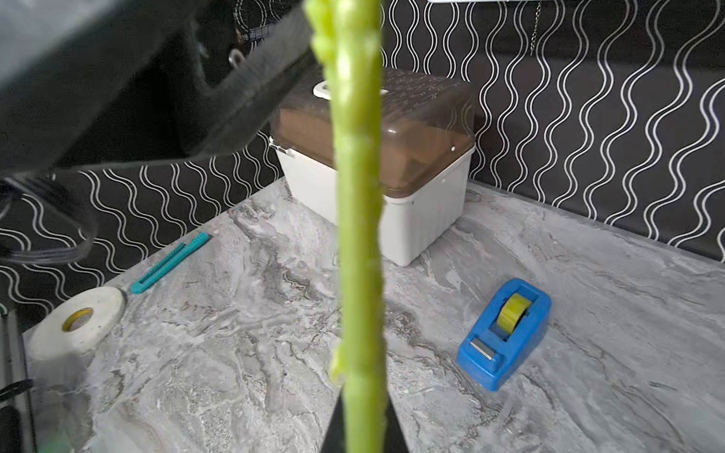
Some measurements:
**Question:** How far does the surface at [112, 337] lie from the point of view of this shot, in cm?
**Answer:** From where the picture was taken, the surface at [112, 337] is about 48 centimetres away.

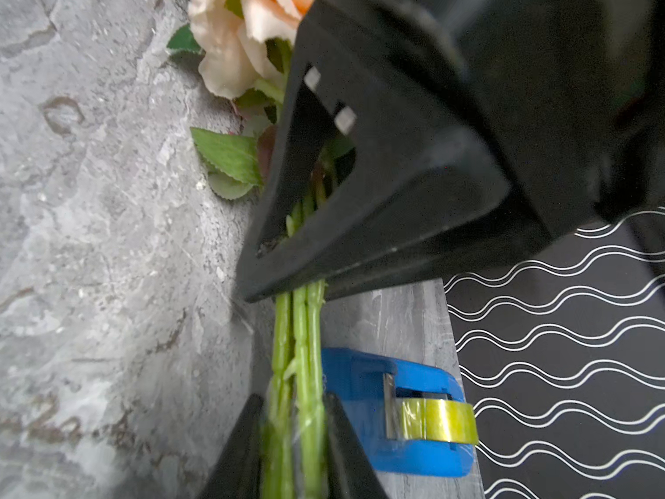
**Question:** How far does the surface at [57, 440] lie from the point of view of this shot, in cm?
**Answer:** From where the picture was taken, the surface at [57, 440] is about 7 centimetres away.

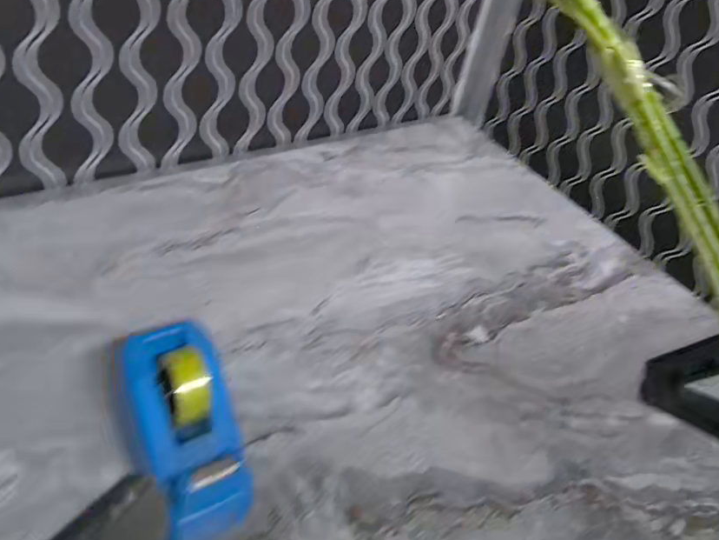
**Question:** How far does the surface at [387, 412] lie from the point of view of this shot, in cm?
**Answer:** From where the picture was taken, the surface at [387, 412] is about 45 centimetres away.

